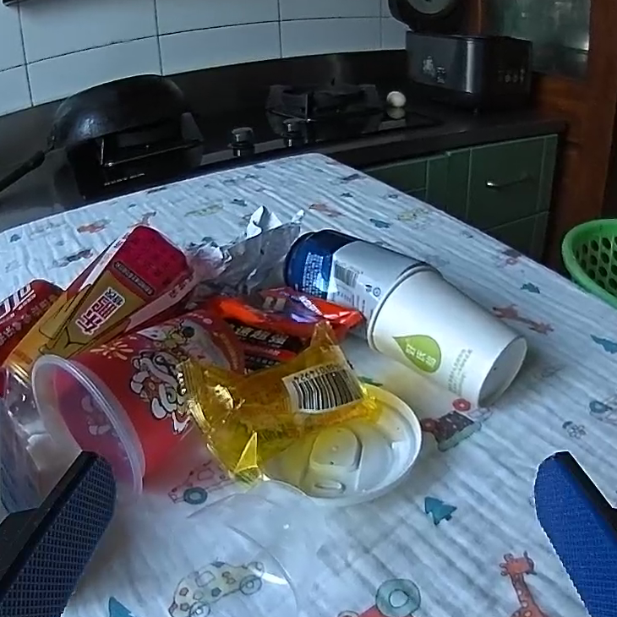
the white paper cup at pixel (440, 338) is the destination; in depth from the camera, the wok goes closer
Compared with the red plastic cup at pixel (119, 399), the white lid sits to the right in the photo.
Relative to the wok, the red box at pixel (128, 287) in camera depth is closer.
